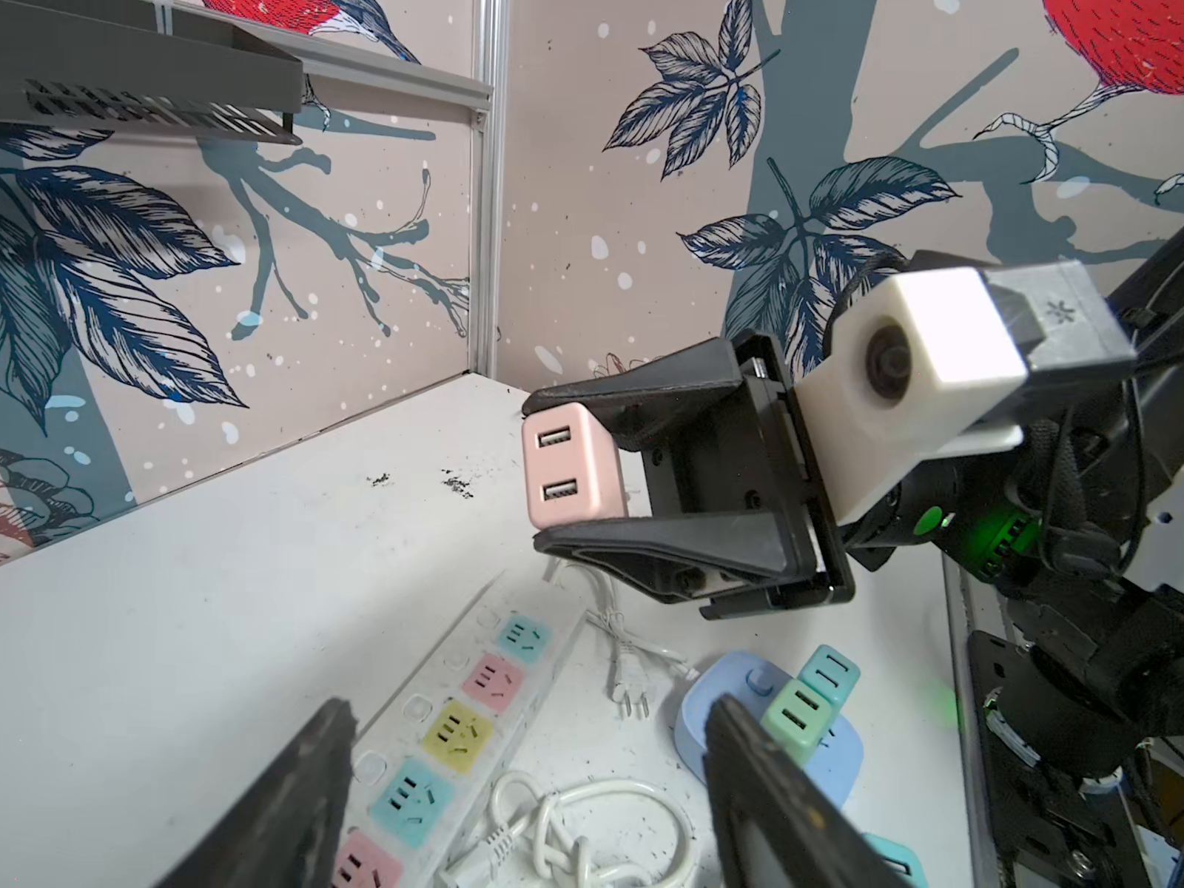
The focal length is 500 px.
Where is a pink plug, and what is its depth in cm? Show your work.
Pixel: (571, 467)
Opposite edges: (562, 405), (579, 522)
Apparent size = sqrt((579 - 562)^2 + (522 - 405)^2) = 118 px
Real size ≈ 3.8 cm
Depth = focal length * real size / apparent size = 500 * 3.8 / 118 = 16.1 cm
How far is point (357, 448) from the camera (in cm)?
65.5
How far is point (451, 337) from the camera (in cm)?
90.1
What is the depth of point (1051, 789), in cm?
32.4
